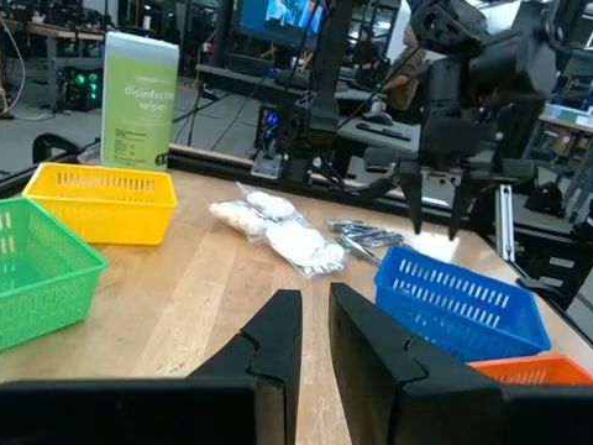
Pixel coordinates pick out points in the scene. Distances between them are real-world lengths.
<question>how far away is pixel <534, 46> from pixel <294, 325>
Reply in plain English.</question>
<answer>A string stretched from pixel <294, 325> to pixel <534, 46> would measure 16.9 inches.</answer>
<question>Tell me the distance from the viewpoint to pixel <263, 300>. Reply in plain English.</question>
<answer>The camera is separated from pixel <263, 300> by 16.3 inches.</answer>
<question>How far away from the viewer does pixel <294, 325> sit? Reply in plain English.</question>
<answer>The camera is separated from pixel <294, 325> by 3.1 inches.</answer>
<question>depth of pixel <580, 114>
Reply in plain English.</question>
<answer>In this image, the depth of pixel <580, 114> is roughly 126.3 inches.</answer>
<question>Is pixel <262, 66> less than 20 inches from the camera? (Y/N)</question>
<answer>N</answer>
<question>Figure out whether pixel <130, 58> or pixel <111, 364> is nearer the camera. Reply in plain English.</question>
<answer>Checking pixel <111, 364> against pixel <130, 58>, the one with less depth is pixel <111, 364>.</answer>
